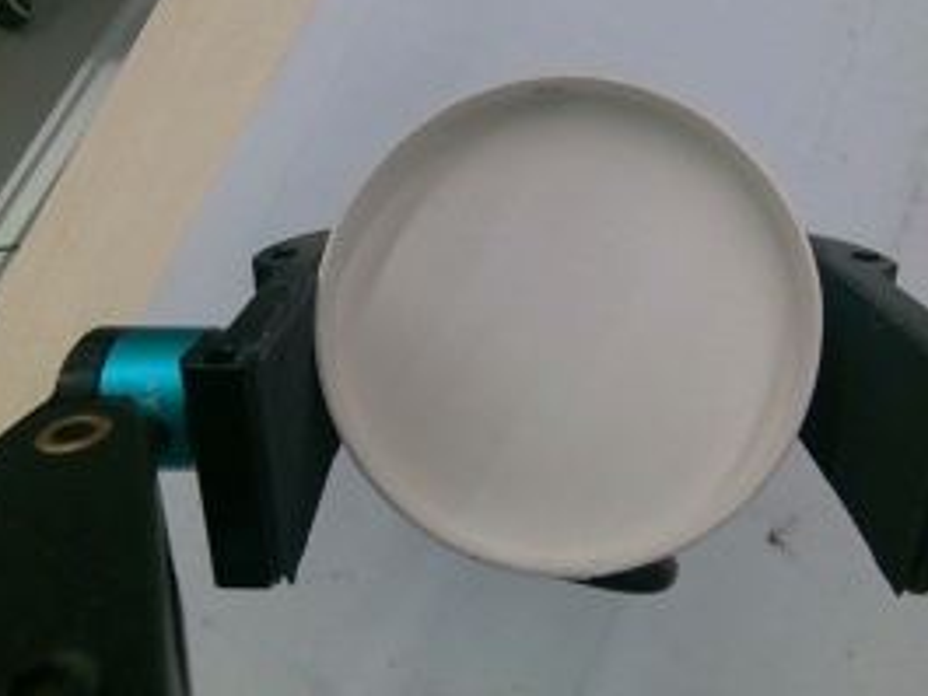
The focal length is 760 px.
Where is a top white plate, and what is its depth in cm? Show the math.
Position in the image: (572, 302)
Endpoints: (393, 153), (742, 501)
Size in the image = √((742 - 393)² + (501 - 153)²) = 493 px
Physical size ≈ 5.7 cm
Distance from the camera = focal length · physical size / size in the image = 760 · 5.7 / 493 = 8.8 cm
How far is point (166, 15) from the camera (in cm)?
33.6
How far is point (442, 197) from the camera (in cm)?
9.3
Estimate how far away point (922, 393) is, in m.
0.078
